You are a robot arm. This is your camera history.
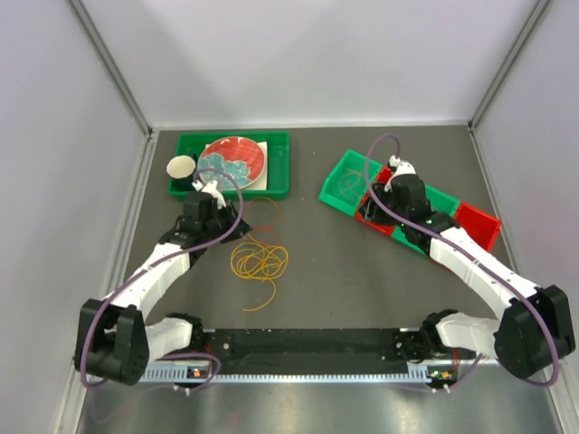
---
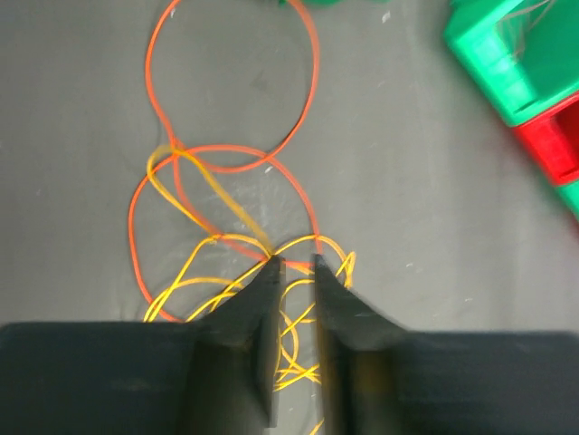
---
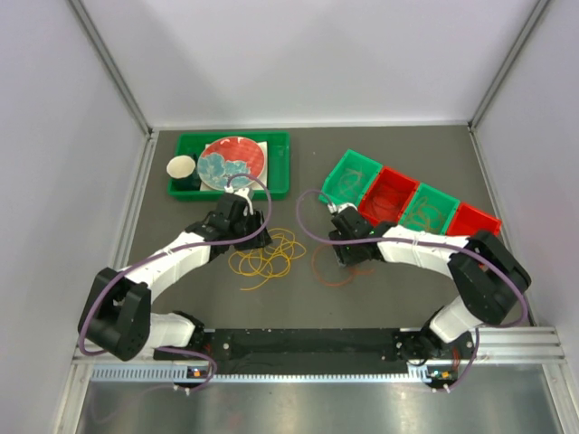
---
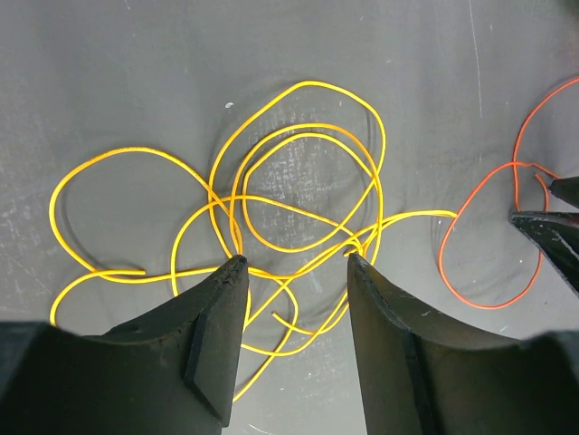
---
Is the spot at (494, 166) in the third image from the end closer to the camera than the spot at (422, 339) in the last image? Nope.
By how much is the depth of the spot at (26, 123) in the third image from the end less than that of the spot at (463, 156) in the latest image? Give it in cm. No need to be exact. 8 cm.
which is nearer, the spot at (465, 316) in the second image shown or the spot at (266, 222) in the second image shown The spot at (266, 222) in the second image shown.
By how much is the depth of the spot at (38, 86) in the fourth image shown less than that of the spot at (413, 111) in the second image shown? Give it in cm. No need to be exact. 16 cm.
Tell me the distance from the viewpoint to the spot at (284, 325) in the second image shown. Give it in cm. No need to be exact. 26 cm.
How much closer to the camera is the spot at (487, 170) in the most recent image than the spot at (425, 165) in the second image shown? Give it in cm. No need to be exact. 6 cm.
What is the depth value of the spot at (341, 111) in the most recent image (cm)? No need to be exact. 20 cm.
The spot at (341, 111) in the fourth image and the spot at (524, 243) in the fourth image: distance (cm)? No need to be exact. 22 cm.
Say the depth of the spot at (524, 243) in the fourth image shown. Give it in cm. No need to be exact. 30 cm.
